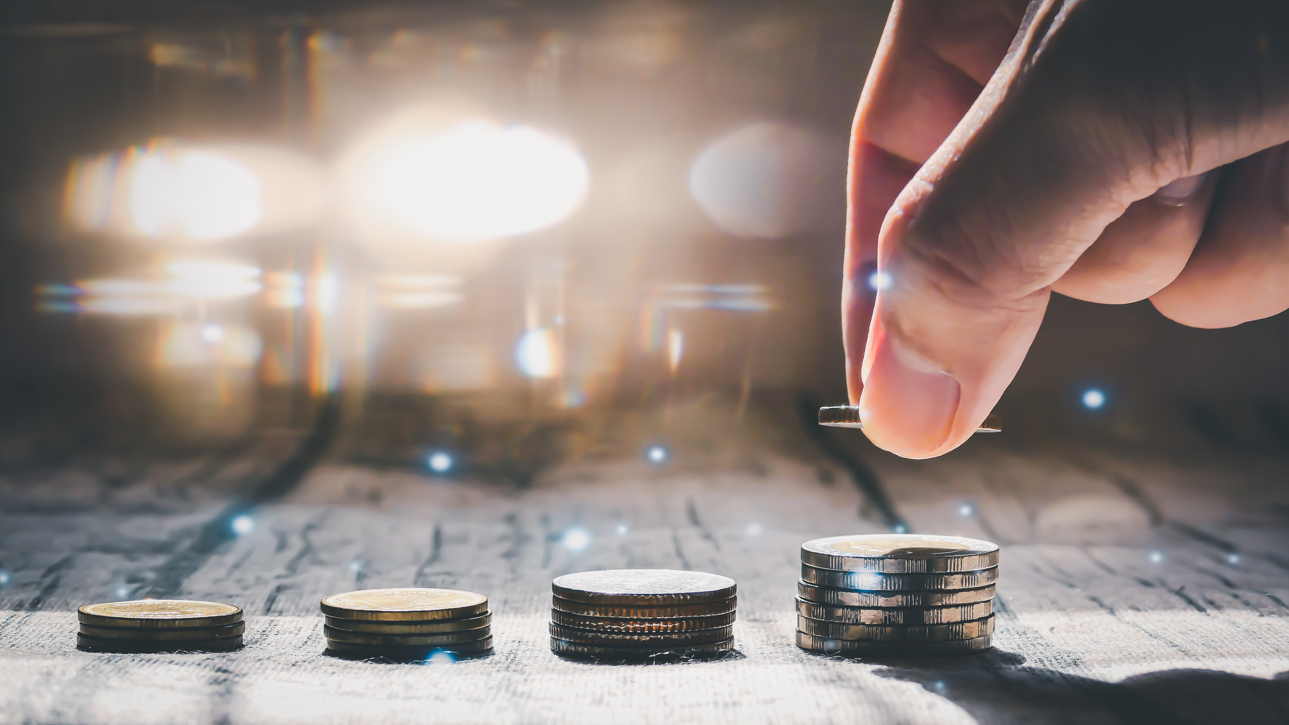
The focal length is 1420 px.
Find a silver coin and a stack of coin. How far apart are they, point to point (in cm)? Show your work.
Silver coin: pixel (900, 554), depth ≈ 18.5 cm
Stack of coin: pixel (894, 594), depth ≈ 18.1 cm
Difference in the image plane ≈ 0.5 cm
Depth difference = 18.5 - 18.1 = 0.4 cm
Straight-line distance = sqrt(difference in the image plane^2 + depth difference^2) = sqrt(0.5^2 + 0.4^2) = 0.6 cm
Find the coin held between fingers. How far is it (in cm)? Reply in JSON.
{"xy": [855, 421], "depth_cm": 19.6}
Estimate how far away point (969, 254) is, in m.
0.16
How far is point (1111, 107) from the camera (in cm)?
14.5
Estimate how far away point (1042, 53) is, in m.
0.15
